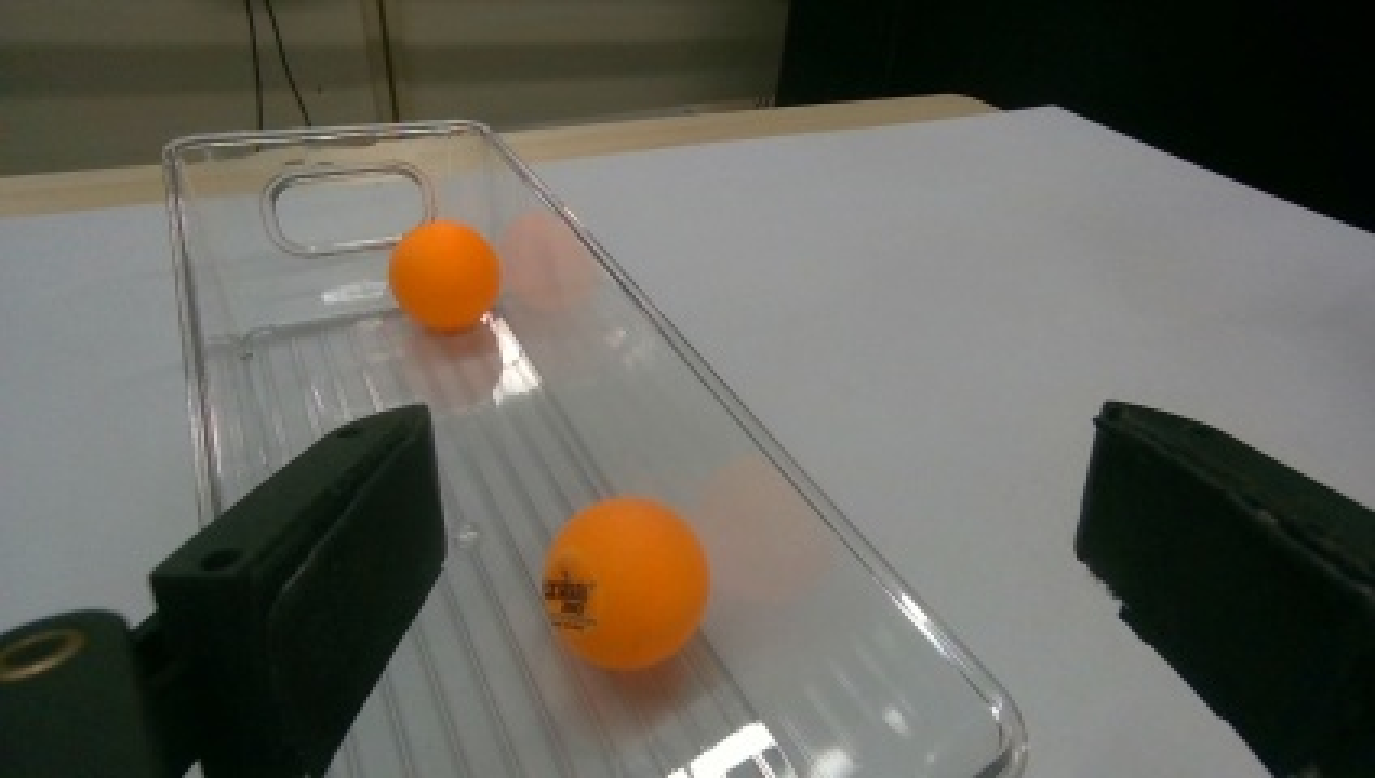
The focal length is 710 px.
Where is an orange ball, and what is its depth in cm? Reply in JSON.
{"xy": [627, 575], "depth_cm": 15.3}
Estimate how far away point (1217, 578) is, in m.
0.07
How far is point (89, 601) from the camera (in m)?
0.18
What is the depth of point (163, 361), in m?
0.24
